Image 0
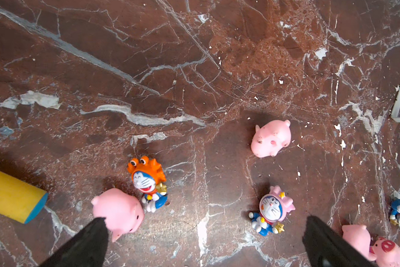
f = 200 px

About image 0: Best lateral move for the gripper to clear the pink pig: right.
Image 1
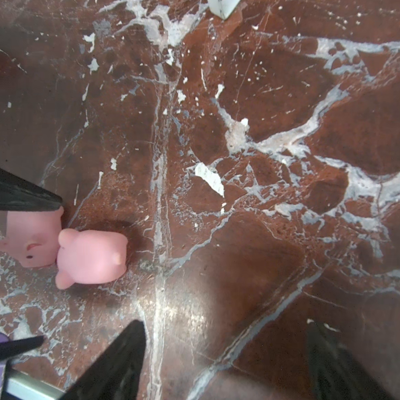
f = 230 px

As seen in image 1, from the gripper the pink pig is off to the left.
